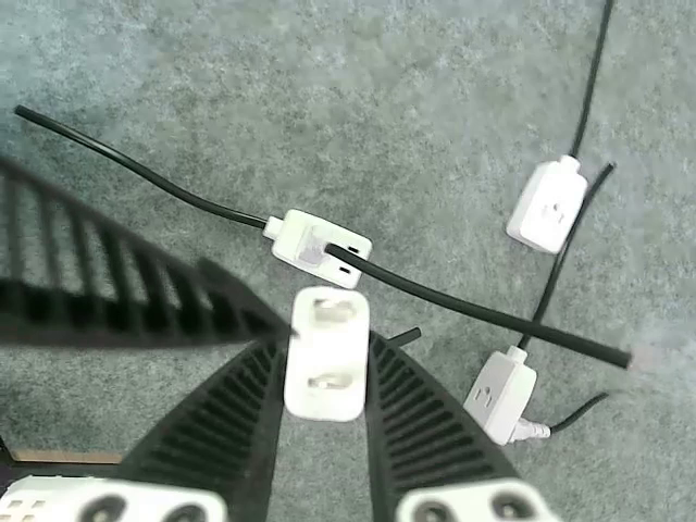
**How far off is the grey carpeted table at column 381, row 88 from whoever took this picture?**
0.282 m

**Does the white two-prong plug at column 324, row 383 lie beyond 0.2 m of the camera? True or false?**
false

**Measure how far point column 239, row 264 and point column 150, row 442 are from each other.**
0.191 m

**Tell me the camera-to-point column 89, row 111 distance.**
0.247 m

